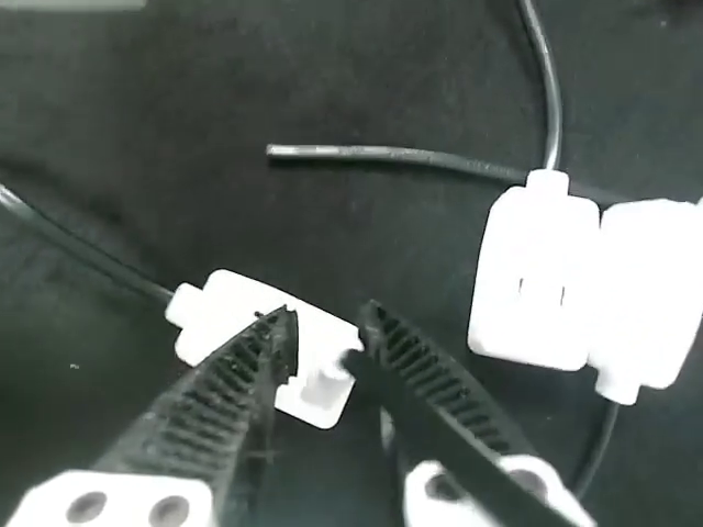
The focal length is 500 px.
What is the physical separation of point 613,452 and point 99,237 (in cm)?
17.7

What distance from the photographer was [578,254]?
0.14 meters

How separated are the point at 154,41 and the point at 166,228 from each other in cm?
6.4

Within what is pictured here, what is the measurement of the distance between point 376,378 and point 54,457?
0.391 ft

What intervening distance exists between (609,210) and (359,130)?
0.266 ft

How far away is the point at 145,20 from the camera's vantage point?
169 millimetres

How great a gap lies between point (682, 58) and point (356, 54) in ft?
0.35

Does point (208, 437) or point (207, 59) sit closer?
point (208, 437)

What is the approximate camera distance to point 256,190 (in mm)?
164

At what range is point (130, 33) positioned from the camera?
0.17 m

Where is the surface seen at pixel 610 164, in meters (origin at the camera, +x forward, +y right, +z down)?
(0.163, 0.086, -0.030)

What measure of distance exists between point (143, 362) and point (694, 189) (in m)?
0.19

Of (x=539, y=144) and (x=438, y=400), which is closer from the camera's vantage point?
(x=438, y=400)

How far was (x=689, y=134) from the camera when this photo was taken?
0.535 ft

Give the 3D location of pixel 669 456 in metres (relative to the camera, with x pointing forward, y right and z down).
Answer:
(0.155, 0.101, 0.063)

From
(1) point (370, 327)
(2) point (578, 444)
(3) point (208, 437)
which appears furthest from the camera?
(2) point (578, 444)

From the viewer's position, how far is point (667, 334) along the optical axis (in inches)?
5.21

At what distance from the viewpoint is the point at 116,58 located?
0.17 metres

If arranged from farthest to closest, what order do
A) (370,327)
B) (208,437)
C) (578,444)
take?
(578,444) → (370,327) → (208,437)

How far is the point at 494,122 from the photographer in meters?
0.16

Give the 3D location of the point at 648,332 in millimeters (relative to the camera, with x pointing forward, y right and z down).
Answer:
(133, 81, 20)

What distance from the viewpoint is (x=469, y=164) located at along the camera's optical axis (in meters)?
0.16

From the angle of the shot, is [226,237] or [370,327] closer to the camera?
[370,327]
